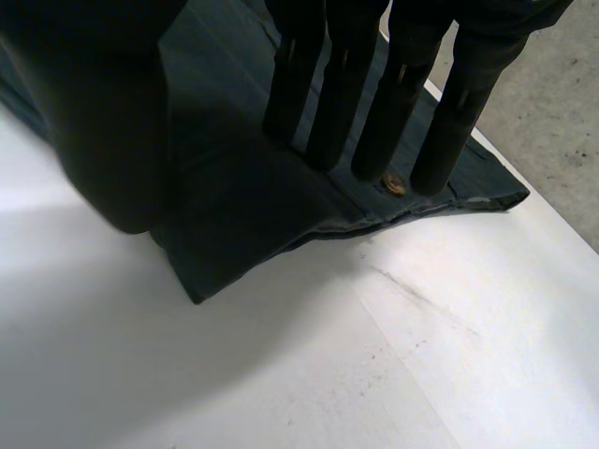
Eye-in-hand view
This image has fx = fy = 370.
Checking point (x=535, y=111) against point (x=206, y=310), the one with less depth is point (x=206, y=310).
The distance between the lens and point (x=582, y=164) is 57cm.
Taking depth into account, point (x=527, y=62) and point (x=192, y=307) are 70cm apart.
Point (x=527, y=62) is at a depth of 61cm.
